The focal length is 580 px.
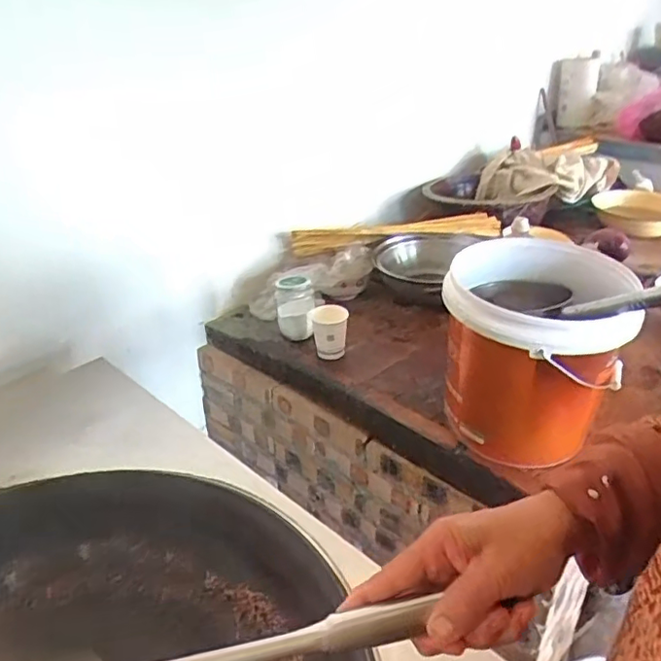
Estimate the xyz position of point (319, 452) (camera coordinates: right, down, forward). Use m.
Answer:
(-0.022, 0.235, 1.117)

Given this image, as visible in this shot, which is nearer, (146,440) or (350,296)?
(146,440)

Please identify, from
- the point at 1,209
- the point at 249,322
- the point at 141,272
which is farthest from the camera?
the point at 249,322

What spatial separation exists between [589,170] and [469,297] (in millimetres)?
1093

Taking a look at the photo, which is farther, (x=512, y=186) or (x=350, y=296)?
(x=512, y=186)

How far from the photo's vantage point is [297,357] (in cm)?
112.4

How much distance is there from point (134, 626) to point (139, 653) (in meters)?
0.030

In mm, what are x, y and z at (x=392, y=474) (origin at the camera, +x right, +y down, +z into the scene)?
(105, 247, 992)

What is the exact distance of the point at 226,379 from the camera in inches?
48.90

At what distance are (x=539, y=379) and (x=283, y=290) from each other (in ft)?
1.735

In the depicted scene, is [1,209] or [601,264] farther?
[601,264]

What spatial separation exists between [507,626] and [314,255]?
106.1 centimetres

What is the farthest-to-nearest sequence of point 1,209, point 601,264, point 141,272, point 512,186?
1. point 512,186
2. point 141,272
3. point 601,264
4. point 1,209

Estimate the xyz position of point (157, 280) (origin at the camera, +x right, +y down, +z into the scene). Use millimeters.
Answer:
(-318, -92, 1070)

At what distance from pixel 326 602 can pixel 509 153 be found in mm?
1481

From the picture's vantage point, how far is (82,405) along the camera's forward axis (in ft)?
2.893

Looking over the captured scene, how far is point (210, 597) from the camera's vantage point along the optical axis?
697 millimetres

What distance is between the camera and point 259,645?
0.345 meters

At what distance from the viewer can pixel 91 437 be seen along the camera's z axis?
2.700 ft

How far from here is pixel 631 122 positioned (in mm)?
1817

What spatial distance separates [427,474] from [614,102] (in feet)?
5.786

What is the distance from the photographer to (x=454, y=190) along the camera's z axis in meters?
1.655

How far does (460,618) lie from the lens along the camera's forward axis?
0.336m
